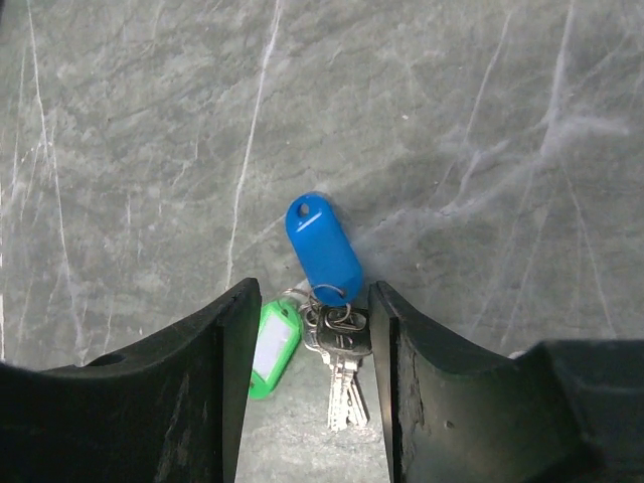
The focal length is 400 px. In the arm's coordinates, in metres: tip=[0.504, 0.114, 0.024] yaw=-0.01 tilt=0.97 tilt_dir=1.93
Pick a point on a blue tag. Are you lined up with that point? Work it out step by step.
Blue tag: at (324, 249)
Where the gripper would land if lowered vertically: (326, 282)
Error right in the picture ≈ -0.002 m
Error up in the picture ≈ 0.013 m
Picture right, in the arm's axes = (cos(yaw), sin(yaw)) = (cos(-0.01), sin(-0.01)) = (1.000, -0.010)
Picture up, in the arm's axes = (-sin(yaw), cos(yaw)) = (0.010, 1.000)
Move = error right · picture right + error up · picture up = -0.002 · (1.000, -0.010) + 0.013 · (0.010, 1.000) = (-0.002, 0.013) m
New position = tip + move = (0.504, 0.114) + (-0.002, 0.013) = (0.502, 0.127) m
Distance to move = √((-0.002)² + 0.013²) = 0.013 m
Lined up (within 0.02 m)? 0.013 < 0.02, so yes
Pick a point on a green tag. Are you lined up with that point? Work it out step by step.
Green tag: at (273, 347)
Where the gripper would land if lowered vertically: (326, 282)
Error right in the picture ≈ -0.029 m
Error up in the picture ≈ -0.030 m
Picture right, in the arm's axes = (cos(yaw), sin(yaw)) = (cos(-0.01), sin(-0.01)) = (1.000, -0.010)
Picture up, in the arm's axes = (-sin(yaw), cos(yaw)) = (0.010, 1.000)
Move = error right · picture right + error up · picture up = -0.029 · (1.000, -0.010) + (-0.030) · (0.010, 1.000) = (-0.029, -0.030) m
New position = tip + move = (0.504, 0.114) + (-0.029, -0.030) = (0.475, 0.084) m
Distance to move = √((-0.029)² + (-0.030)²) = 0.042 m
Lined up (within 0.02 m)? 0.042 ≥ 0.02, so no
